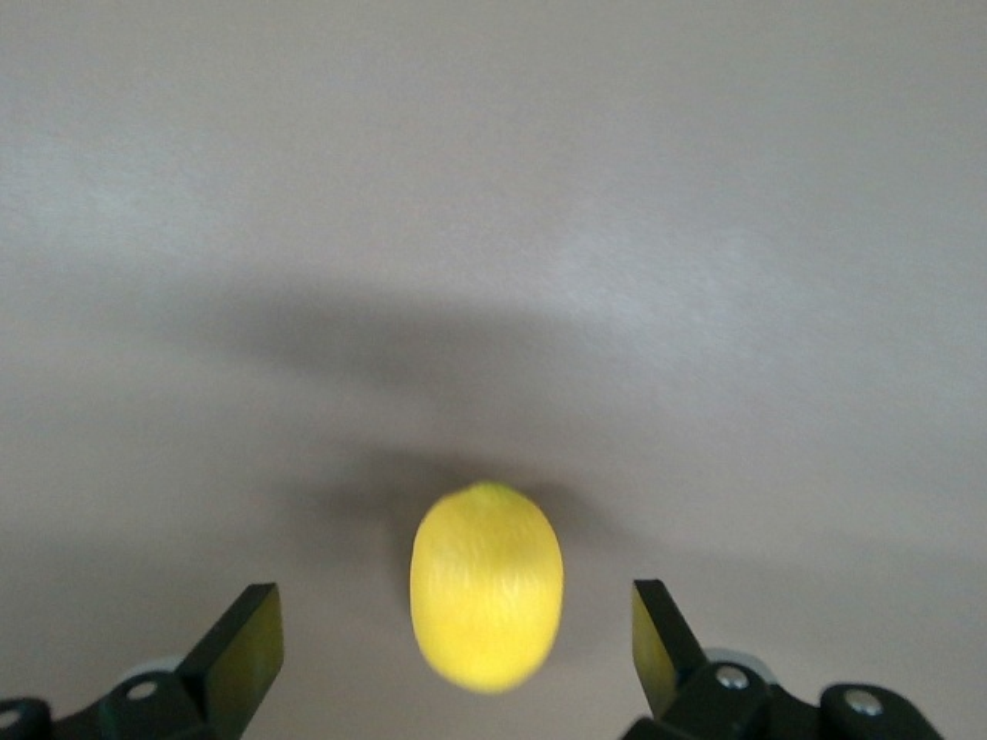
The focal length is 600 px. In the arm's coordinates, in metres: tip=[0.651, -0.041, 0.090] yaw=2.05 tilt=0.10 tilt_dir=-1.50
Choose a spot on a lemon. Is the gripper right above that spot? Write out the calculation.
Lemon: pixel (486, 585)
Going straight down, the gripper lands at: (474, 542)
Gap right in the image ≈ 0.005 m
Gap up in the image ≈ -0.013 m
Image right, in the arm's axes = (cos(yaw), sin(yaw)) = (cos(2.05), sin(2.05)) = (-0.461, 0.887)
Image up, in the arm's axes = (-sin(yaw), cos(yaw)) = (-0.887, -0.461)
Move = gap right * image right + gap up * image up = 0.005 * (-0.461, 0.887) + (-0.013) * (-0.887, -0.461) = (0.009, 0.010) m
Goal = tip + move = (0.651, -0.041) + (0.009, 0.010) = (0.660, -0.031) m
Distance to move = sqrt(0.009^2 + 0.010^2) = 0.013 m
Lined up (within 0.02 m)? 0.013 < 0.02, so yes
